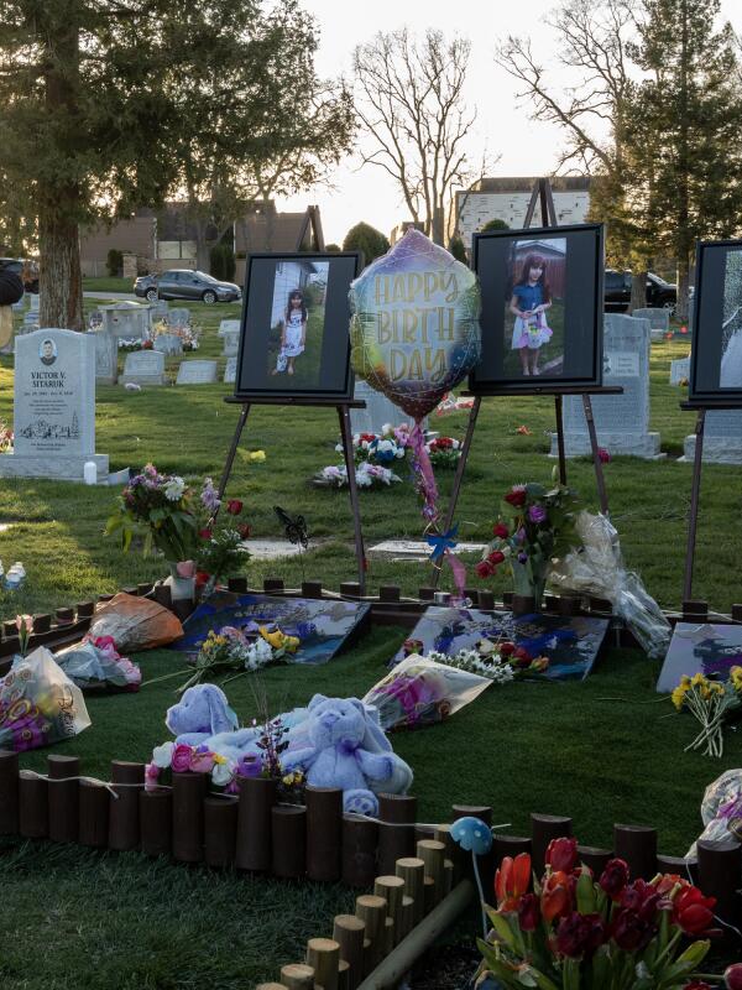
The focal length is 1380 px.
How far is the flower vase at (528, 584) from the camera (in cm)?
593.0
